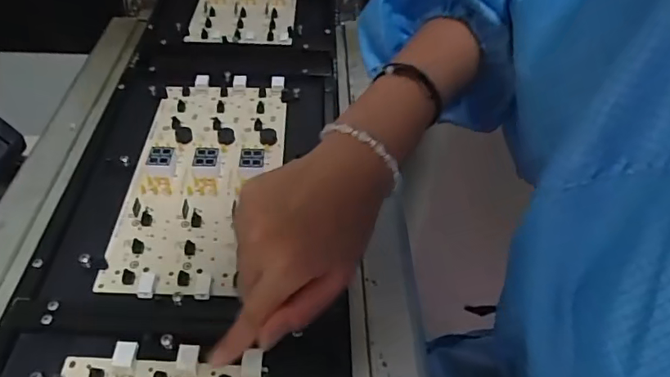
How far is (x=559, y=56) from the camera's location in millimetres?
301

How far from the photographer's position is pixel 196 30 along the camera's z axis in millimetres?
625

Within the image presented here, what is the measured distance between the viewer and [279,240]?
0.28m

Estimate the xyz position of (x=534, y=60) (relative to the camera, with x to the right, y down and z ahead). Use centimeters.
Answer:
(12.0, -7.9, 32.4)

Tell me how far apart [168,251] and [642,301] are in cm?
30.1

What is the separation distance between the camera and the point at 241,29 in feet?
2.06

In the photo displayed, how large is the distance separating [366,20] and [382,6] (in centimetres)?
1.6

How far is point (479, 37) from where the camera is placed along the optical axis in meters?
0.38

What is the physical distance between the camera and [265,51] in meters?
0.59

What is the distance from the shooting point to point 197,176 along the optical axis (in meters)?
0.45

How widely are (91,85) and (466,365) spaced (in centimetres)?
46.4

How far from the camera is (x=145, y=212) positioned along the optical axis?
0.41 metres

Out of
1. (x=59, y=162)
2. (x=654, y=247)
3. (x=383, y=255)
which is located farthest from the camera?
(x=59, y=162)

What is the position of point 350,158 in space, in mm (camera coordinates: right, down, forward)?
(8, -18, 306)

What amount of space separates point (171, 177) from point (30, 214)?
0.389 ft

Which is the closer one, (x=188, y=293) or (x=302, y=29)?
(x=188, y=293)

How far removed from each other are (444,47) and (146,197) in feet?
0.87

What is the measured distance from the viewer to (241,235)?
0.963 feet

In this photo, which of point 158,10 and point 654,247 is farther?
point 158,10

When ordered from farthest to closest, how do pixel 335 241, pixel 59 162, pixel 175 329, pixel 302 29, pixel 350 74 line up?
pixel 302 29
pixel 350 74
pixel 59 162
pixel 175 329
pixel 335 241

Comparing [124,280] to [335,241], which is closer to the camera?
[335,241]

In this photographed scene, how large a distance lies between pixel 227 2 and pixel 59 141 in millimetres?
326

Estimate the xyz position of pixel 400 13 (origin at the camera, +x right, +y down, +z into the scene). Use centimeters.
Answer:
(4.9, -13.5, 39.5)
